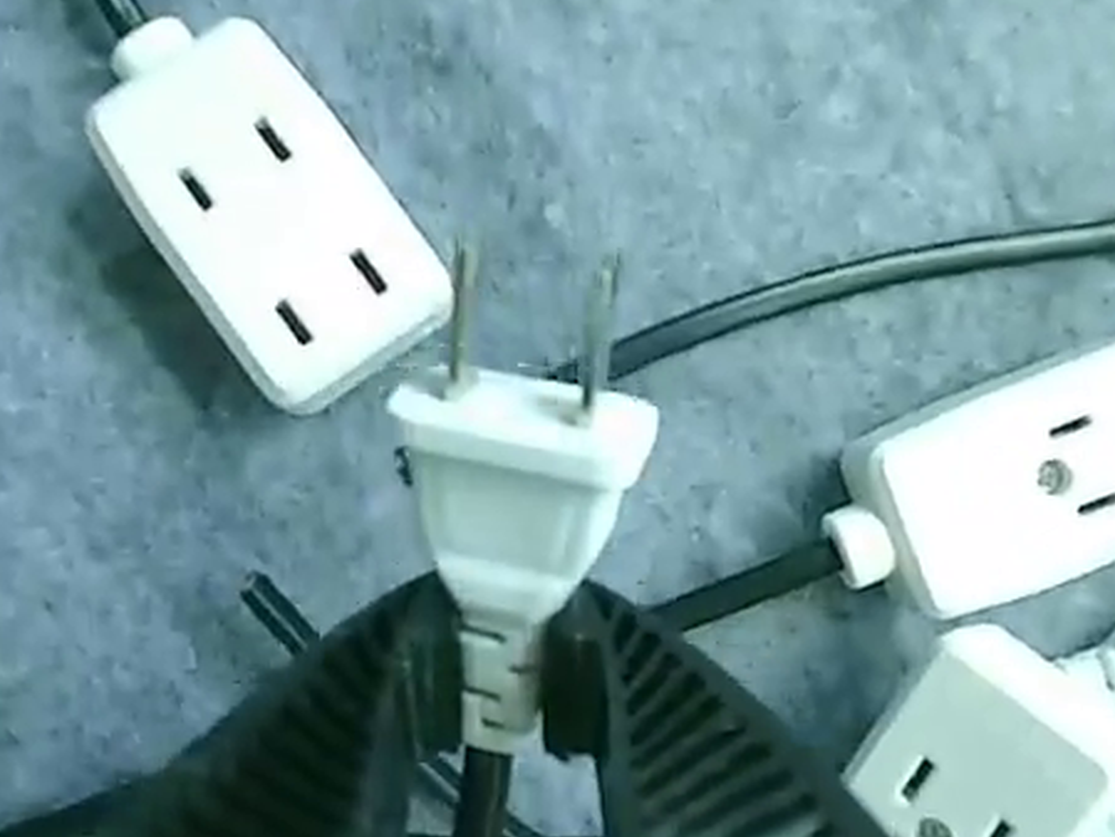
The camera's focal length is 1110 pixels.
Should a centred tool travel away from or towards the right side of the frame to grab the white rectangular two-socket outlet block at 261,209?

Away from

If this photo were rotated 180 degrees, would the white single-socket outlet end up to the right or left of the white rectangular two-socket outlet block at 261,209?

Left

To crop the white single-socket outlet out of the photo while keeping the white rectangular two-socket outlet block at 261,209, which edge should you trim from: bottom or top?

Bottom

If this photo were mirrored left to right, would the white single-socket outlet end up on the left half?

Yes

